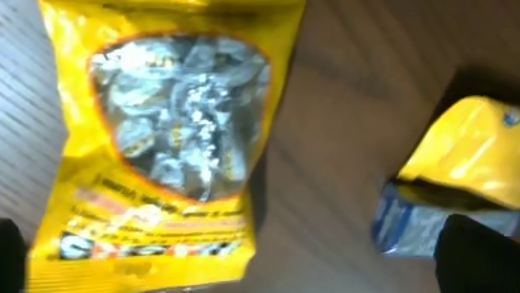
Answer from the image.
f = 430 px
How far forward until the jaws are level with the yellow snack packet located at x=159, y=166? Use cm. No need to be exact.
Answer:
9 cm
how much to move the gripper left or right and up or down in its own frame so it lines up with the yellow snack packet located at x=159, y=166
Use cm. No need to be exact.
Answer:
left by 3 cm, down by 4 cm
